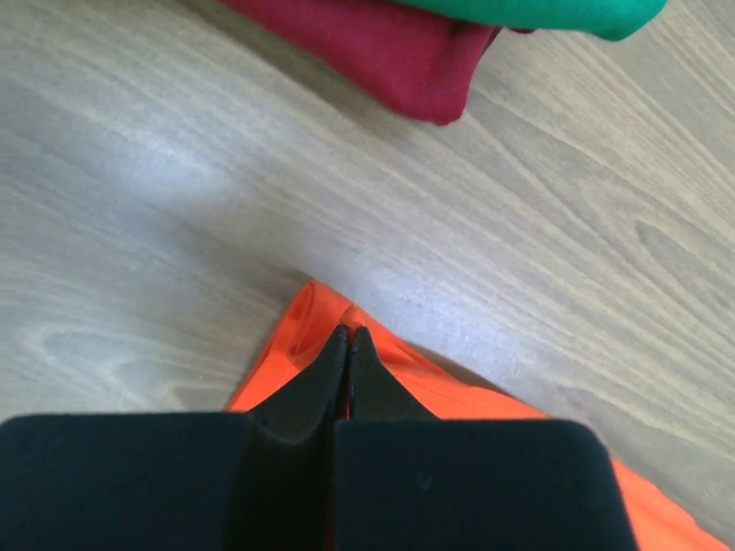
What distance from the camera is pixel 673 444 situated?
0.865 ft

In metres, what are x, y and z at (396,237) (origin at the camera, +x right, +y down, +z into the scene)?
(0.011, -0.019, 0.196)

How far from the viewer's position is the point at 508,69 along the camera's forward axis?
200 mm

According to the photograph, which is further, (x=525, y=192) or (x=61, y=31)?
(x=525, y=192)

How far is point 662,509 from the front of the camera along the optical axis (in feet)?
0.889

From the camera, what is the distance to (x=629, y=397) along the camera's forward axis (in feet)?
0.815

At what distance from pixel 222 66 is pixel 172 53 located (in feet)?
0.057

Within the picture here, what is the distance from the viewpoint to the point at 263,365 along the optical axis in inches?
7.29

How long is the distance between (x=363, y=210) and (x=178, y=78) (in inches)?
3.36

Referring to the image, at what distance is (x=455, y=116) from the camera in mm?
141

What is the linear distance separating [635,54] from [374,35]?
15.9 cm

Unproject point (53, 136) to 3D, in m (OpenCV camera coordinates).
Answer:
(-0.111, -0.051, 0.155)

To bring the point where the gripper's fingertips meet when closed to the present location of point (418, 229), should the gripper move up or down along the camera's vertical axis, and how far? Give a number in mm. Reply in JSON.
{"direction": "up", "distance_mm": 42}

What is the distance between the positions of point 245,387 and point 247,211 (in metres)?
0.072

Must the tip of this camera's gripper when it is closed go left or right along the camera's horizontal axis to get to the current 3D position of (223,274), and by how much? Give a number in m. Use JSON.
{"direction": "left", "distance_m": 0.052}

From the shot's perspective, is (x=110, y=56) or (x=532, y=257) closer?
(x=110, y=56)

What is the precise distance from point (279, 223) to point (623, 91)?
18.0cm

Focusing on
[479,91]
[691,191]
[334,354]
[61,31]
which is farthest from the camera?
[691,191]

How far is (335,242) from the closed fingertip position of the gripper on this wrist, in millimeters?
54

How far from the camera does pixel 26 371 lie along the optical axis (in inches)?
6.41

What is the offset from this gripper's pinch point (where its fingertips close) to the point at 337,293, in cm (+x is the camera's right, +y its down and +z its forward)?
(-0.8, -1.4, 4.2)

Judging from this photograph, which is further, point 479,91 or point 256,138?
point 479,91

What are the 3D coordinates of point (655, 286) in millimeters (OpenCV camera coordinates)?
(155, 3, 242)

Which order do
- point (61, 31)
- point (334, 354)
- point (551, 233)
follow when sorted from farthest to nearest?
point (551, 233) > point (61, 31) > point (334, 354)

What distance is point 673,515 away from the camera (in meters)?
0.274

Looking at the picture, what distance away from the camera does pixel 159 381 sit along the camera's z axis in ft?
0.579

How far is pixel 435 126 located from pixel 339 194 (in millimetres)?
52
